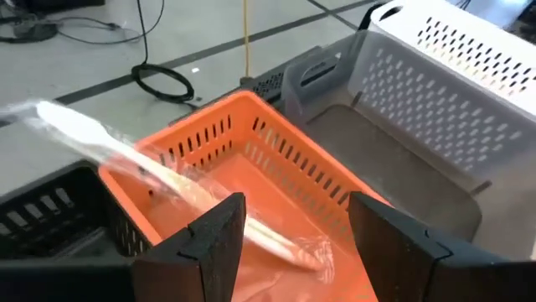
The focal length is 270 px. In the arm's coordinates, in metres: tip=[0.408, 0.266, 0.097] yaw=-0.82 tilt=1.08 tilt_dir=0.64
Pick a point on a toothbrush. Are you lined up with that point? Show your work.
Toothbrush: pixel (77, 127)
Where the gripper would land, going straight down: (258, 272)
Offset right in the image ≈ -0.105 m
Offset up in the image ≈ 0.039 m
Image right, in the arm's axes = (cos(yaw), sin(yaw)) = (cos(-0.82), sin(-0.82)) = (0.682, -0.731)
Image up, in the arm's axes = (-sin(yaw), cos(yaw)) = (0.731, 0.682)
Move = offset right × image right + offset up × image up = -0.105 × (0.682, -0.731) + 0.039 × (0.731, 0.682) = (-0.043, 0.103) m
Target = tip + move = (0.408, 0.266) + (-0.043, 0.103) = (0.365, 0.369) m
Distance to move = √((-0.043)² + 0.103²) = 0.112 m
Lined up (within 0.02 m)? 0.112 ≥ 0.02, so no
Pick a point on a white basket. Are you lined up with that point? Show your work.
White basket: pixel (482, 53)
Where the gripper would land, going straight down: (258, 272)
Offset right in the image ≈ 0.251 m
Offset up in the image ≈ 0.246 m
Image right, in the arm's axes = (cos(yaw), sin(yaw)) = (cos(-0.82), sin(-0.82)) = (0.682, -0.731)
Image up, in the arm's axes = (-sin(yaw), cos(yaw)) = (0.731, 0.682)
Move = offset right × image right + offset up × image up = 0.251 × (0.682, -0.731) + 0.246 × (0.731, 0.682) = (0.351, -0.016) m
Target = tip + move = (0.408, 0.266) + (0.351, -0.016) = (0.759, 0.250) m
Distance to move = √(0.351² + (-0.016)²) = 0.351 m
Lined up (within 0.02 m)? 0.351 ≥ 0.02, so no
